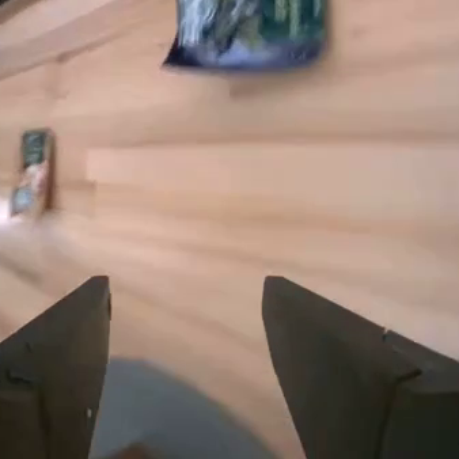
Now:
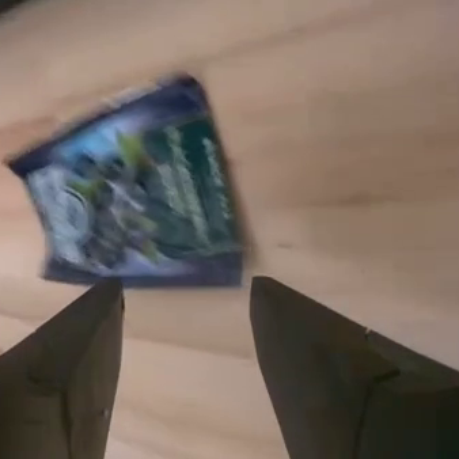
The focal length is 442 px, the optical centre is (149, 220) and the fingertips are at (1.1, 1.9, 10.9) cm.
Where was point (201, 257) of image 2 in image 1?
[289, 45]
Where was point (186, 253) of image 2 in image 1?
[279, 42]
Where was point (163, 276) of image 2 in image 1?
[255, 65]
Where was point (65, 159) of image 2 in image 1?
out of view
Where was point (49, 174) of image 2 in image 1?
out of view
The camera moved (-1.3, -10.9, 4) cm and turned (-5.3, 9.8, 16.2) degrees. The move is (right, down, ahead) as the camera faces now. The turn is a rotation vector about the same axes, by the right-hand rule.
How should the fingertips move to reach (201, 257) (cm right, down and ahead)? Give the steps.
Match in image 1: (289, 45)
Lens distortion: small
Without the rotation = (289, 45) rotated by (5.3, -9.8, -16.2) degrees = (155, -20)
Disparity in y = -20 - 257 = -277 px
Pixels from centre = -20 - 220 = -240 px
Depth = (focal length × move down - pixels from centre × move ahead) / disparity = (442 × (-10.9) - (-240) × 4) / (-277) = (-4817.8 - (-960)) / (-277) = -3857.8 / (-277) = 13.9 cm
Right of the camera = (x - centre x) × depth / focal length = (201 - 149) × 13.9 / 442 = 1.6 cm
Down from the camera = (y - centre y) × depth / focal length = (257 - 220) × 13.9 / 442 = 1.2 cm
Offset = (right, down, depth) - fingertips = (1.6, 1.2, 13.9) - (1.1, 1.9, 10.9) = (0.5, -0.7, 3.0) cm
Is that point where the fingertips would close? no
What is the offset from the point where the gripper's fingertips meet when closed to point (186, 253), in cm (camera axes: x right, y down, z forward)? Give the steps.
Match in image 1: (279, 42)
Lens distortion: small
Without the rotation = (279, 42) rotated by (5.3, -9.8, -16.2) degrees = (144, -21)
Disparity in y = -21 - 253 = -274 px
Pixels from centre = -21 - 220 = -241 px
Depth = (focal length × move down - pixels from centre × move ahead) / disparity = (442 × (-10.9) - (-241) × 4) / (-274) = (-4817.8 - (-964)) / (-274) = -3853.8 / (-274) = 14.1 cm
Right of the camera = (x - centre x) × depth / focal length = (186 - 149) × 14.1 / 442 = 1.2 cm
Down from the camera = (y - centre y) × depth / focal length = (253 - 220) × 14.1 / 442 = 1.1 cm
Offset = (right, down, depth) - fingertips = (1.2, 1.1, 14.1) - (1.1, 1.9, 10.9) = (0.1, -0.8, 3.2) cm
Is that point where the fingertips would close? no
